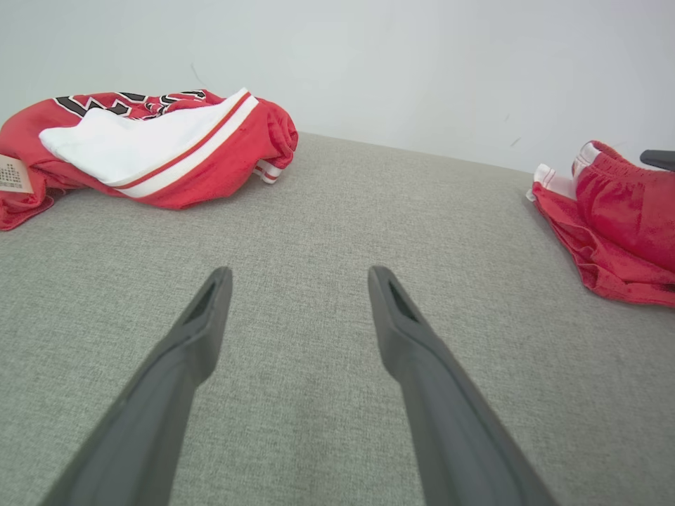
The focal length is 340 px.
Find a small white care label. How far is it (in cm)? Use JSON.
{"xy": [10, 178], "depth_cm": 22.6}
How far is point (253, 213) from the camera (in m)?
0.255
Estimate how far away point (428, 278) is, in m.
0.220
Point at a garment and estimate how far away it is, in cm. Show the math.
Position in the image: (166, 150)
Edges: (24, 164), (296, 131)
Span in the image = √((296 − 24)² + (164 − 131)²) = 274 px
True span ≈ 21.4 cm
Distance from the camera = focal length × true span ÷ span in the image = 340 × 21.4 ÷ 274 = 26.6 cm
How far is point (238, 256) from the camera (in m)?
0.220
